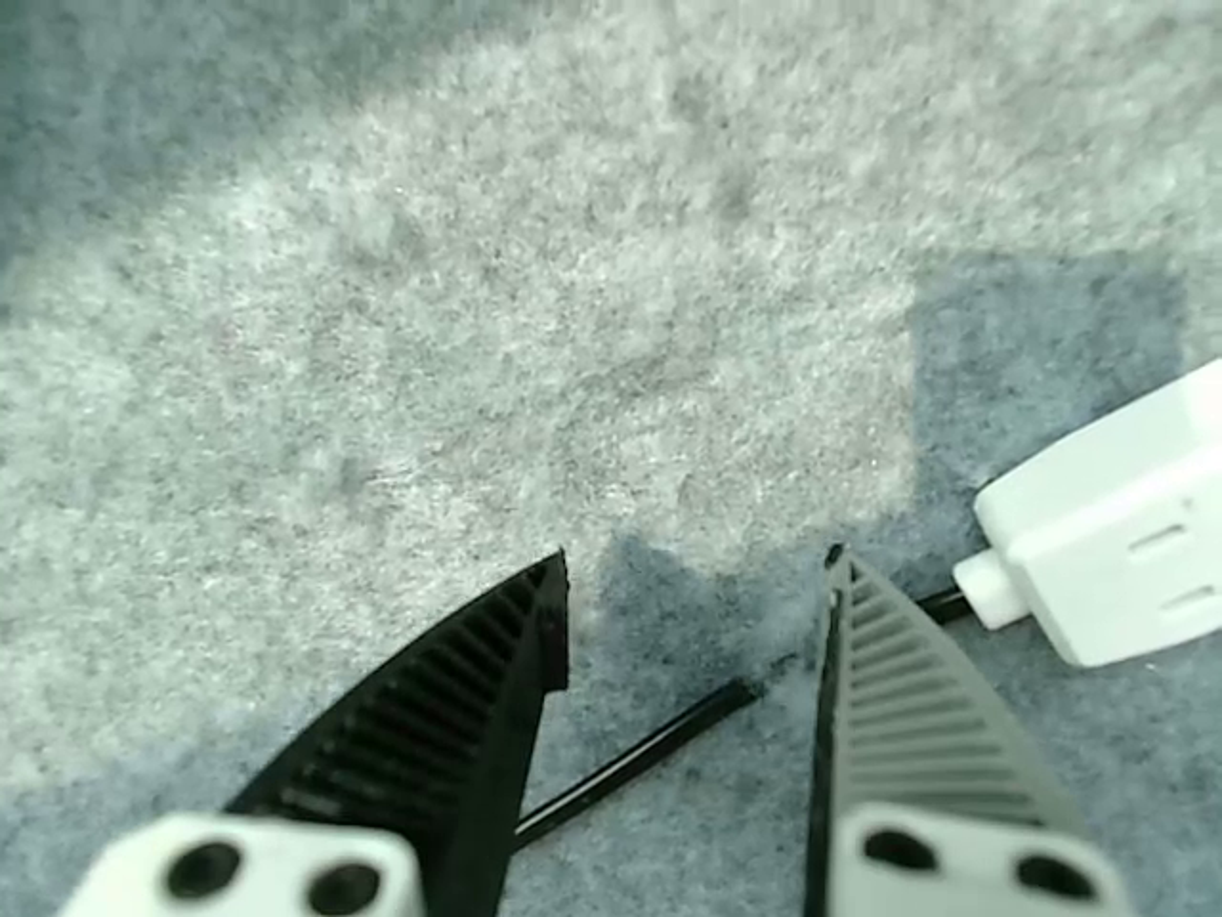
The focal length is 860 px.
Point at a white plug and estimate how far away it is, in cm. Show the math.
Pixel: (1127, 545)
Edges: (1071, 435), (1177, 644)
Size in the image = sqrt((1177 - 1071)**2 + (644 - 435)**2) = 234 px
Real size ~ 3.3 cm
Distance from the camera = focal length * real size / size in the image = 860 * 3.3 / 234 = 12.1 cm
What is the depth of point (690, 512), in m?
0.138
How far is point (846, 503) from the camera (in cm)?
13.7
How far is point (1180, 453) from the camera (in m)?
0.114
